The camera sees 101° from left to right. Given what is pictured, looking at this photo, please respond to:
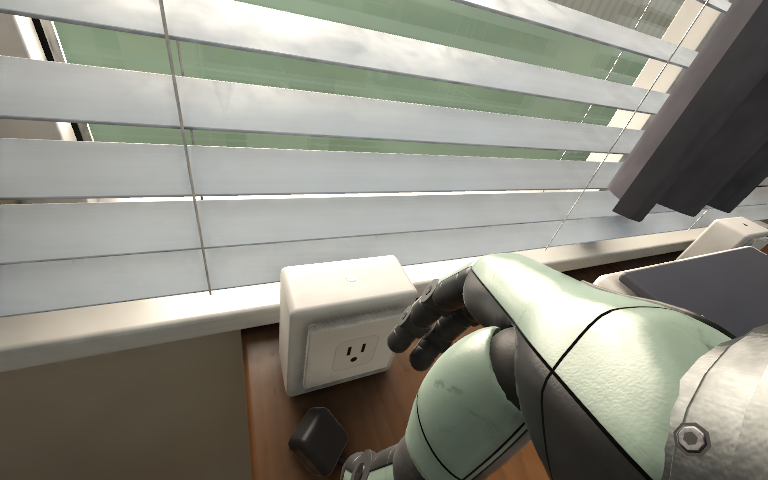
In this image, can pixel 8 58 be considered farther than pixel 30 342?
No

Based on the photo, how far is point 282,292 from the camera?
0.861 ft

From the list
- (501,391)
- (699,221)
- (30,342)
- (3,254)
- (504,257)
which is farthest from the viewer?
(699,221)

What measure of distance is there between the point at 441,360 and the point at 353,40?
0.221m

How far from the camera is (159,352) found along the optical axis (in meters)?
0.372

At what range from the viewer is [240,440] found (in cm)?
57.9

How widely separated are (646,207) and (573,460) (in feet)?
0.964

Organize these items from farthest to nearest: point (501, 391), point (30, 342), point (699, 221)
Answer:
point (699, 221) → point (30, 342) → point (501, 391)

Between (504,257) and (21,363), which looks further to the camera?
(21,363)

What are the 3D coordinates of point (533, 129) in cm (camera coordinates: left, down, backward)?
(-15.9, -11.7, -33.8)

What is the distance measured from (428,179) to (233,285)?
0.206 m

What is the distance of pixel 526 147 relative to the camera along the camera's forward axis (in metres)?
0.317

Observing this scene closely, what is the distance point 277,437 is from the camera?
276 mm

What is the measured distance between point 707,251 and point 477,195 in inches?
21.73

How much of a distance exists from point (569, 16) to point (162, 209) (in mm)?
376

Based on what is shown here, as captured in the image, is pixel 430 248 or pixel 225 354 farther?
pixel 225 354

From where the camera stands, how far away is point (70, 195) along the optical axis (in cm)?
19.5

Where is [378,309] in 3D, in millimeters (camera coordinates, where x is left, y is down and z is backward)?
(5, 58, -266)

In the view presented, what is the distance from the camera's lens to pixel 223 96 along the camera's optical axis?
21.6 centimetres

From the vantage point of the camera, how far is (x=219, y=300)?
13.13 inches

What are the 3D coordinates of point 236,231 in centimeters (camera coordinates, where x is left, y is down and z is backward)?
(12.3, -0.7, -26.6)

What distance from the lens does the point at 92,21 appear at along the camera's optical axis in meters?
0.154

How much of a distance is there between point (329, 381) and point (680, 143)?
0.345 m
